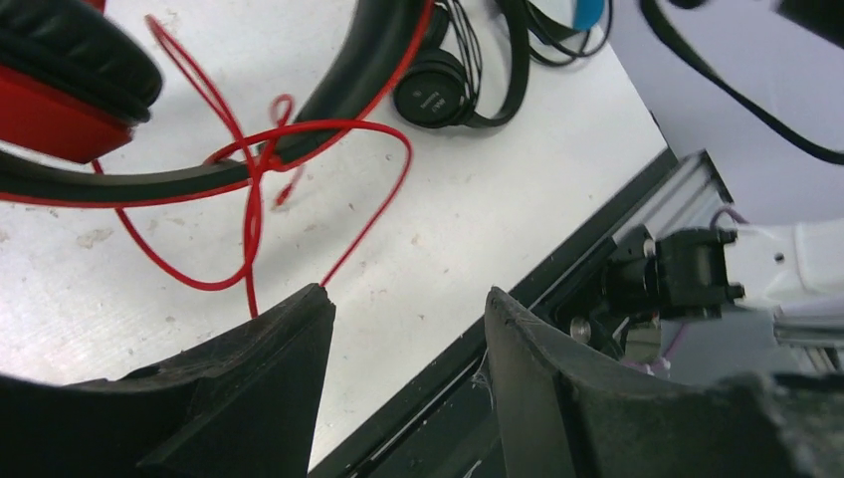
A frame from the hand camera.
Q: If the gripper needs to reach the red plastic over-ear headphones at pixel (80, 77), does it go right or left from the camera's viewpoint?
A. right B. left
A: B
Q: If you faced the camera, which of your ears, left or right, would be farther from the black ear cushion at pixel (66, 47)?
A. left B. right
A: A
